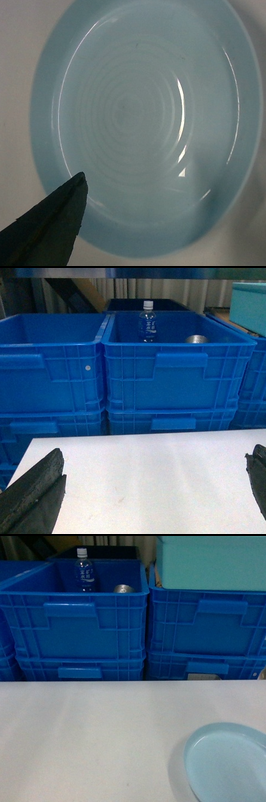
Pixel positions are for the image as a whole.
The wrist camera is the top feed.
> If you want to line up with the tray near (148,111), is it a left or a right move?
left
> What forward advance puts the fingertips level with the tray near (148,111) in mm? Roughly is fine. Say it as you would aloud.
seventy-three millimetres
